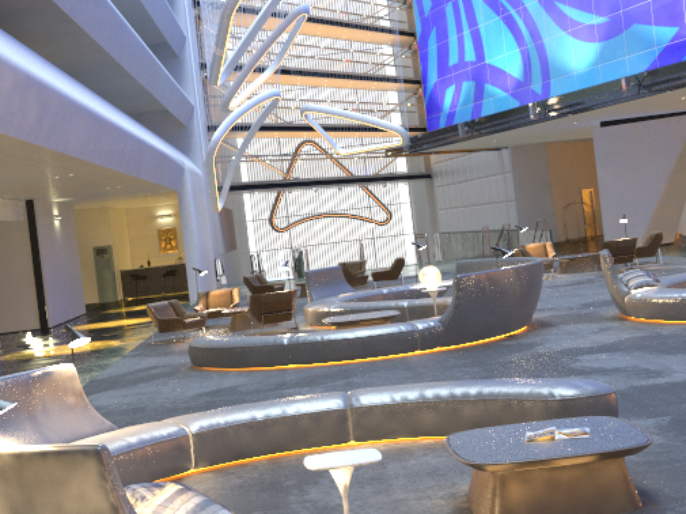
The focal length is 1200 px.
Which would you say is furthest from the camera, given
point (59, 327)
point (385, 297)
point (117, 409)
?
point (59, 327)

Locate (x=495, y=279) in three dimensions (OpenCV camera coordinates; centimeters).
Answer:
(207, 30, 1651)

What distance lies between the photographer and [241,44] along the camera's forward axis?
33.7 metres

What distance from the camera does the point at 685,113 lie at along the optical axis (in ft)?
124

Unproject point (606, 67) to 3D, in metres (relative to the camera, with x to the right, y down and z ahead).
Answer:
(7.53, -5.43, 34.72)

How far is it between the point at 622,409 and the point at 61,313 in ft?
82.0

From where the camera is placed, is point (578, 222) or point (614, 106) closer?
point (614, 106)

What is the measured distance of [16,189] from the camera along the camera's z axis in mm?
26679

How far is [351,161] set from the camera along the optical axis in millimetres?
58813

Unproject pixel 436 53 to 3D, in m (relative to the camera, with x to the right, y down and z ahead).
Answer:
(3.51, -7.63, 45.29)

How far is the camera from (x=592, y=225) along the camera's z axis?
5123cm

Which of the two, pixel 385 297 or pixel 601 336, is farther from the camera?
pixel 385 297

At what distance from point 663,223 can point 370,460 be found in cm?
3351

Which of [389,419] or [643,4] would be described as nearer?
[389,419]

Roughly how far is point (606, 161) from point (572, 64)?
394 centimetres

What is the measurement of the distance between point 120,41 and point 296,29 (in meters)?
10.4

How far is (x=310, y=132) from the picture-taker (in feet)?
185

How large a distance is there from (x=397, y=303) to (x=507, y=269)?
4.09m

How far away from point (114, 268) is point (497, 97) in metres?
15.1

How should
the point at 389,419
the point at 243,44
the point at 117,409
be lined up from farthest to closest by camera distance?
the point at 243,44
the point at 117,409
the point at 389,419

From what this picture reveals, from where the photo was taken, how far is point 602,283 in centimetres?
2506

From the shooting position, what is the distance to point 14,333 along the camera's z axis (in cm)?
3094

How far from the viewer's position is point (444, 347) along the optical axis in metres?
16.3
